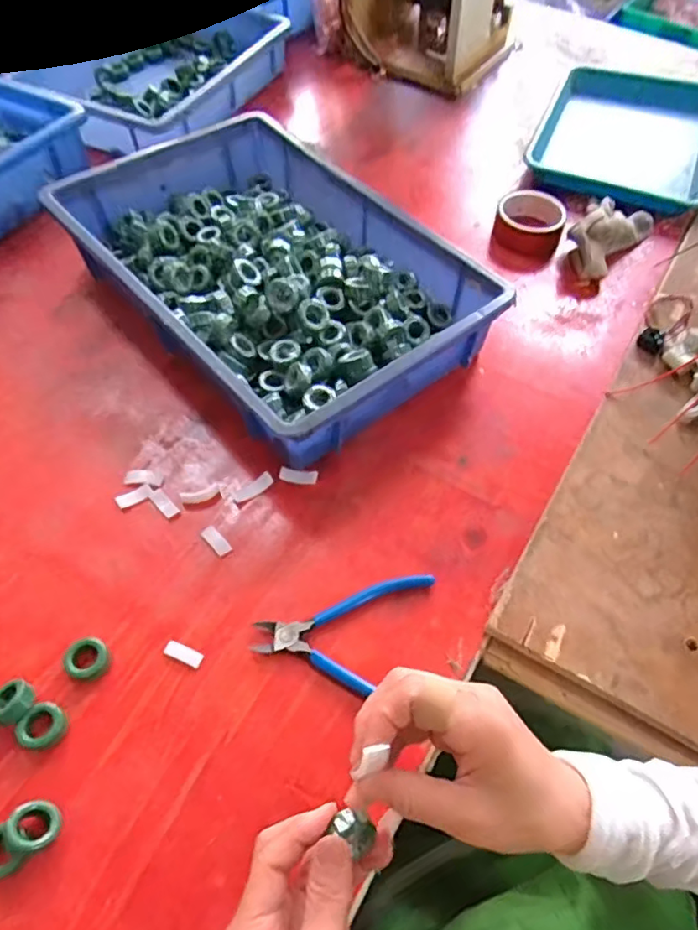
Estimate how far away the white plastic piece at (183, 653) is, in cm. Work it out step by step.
Opposite edges: (165, 646), (201, 663)
Real span ~ 3.1 cm
Apparent span = sqrt((201 - 165)**2 + (663 - 646)**2) = 40 px
Focal length ~ 570 px
Distance = focal length * real span / apparent span = 570 * 3.1 / 40 = 44.2 cm
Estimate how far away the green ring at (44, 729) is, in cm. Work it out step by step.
Opposite edges: (14, 728), (68, 728)
Real span ~ 3.8 cm
Apparent span = 68 - 14 = 54 px
Distance = focal length * real span / apparent span = 570 * 3.8 / 54 = 40.1 cm
